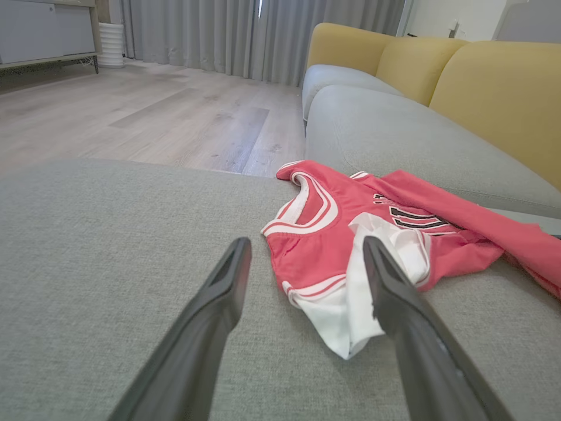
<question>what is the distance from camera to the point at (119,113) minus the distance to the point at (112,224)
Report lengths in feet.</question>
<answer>4.7 ft</answer>
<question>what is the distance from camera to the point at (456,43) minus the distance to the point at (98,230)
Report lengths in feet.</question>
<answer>3.8 ft</answer>
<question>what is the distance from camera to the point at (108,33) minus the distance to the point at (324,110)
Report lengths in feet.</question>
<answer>5.0 ft</answer>
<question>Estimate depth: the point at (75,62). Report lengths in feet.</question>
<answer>8.5 ft</answer>
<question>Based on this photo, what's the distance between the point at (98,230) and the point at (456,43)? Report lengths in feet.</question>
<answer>5.8 ft</answer>
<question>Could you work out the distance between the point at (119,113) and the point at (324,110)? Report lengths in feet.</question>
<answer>4.1 ft</answer>
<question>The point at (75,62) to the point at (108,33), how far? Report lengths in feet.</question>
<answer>1.3 ft</answer>
